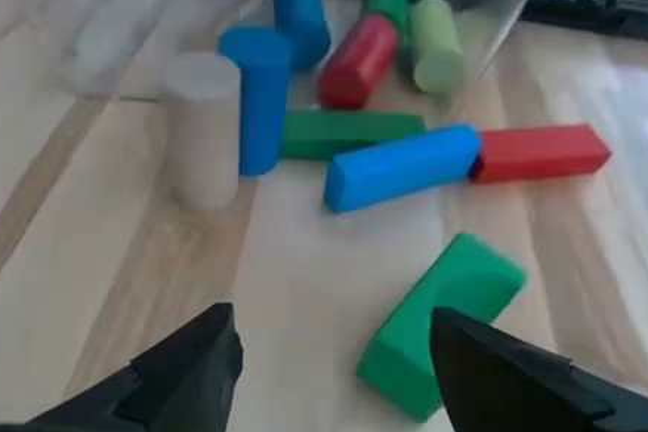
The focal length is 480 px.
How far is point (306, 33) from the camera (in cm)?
26.7
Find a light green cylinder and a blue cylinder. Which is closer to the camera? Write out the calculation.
Light green cylinder: at (435, 40), depth ≈ 26.4 cm
Blue cylinder: at (258, 48), depth ≈ 19.1 cm
Depths: 19.1 < 26.4
Closer: blue cylinder
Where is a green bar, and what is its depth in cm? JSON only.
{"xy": [323, 133], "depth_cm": 23.2}
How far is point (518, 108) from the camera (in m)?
0.288
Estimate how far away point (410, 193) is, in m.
0.232
